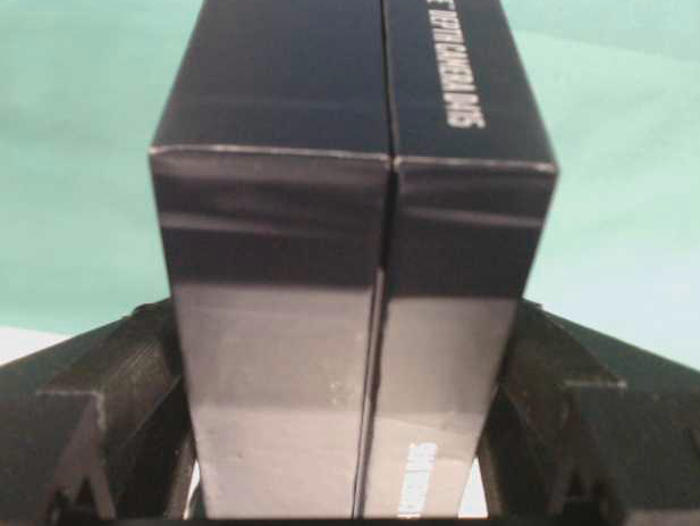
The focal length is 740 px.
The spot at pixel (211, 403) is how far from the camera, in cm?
12.4cm.
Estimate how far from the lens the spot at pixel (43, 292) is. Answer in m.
It's roughly 0.430m from the lens.
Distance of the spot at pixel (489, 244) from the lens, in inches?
Around 4.0in.
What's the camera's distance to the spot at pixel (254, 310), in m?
Roughly 0.109m from the viewpoint.
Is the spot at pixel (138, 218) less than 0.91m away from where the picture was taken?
Yes.
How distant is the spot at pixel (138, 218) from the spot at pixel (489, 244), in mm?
roughly 335mm
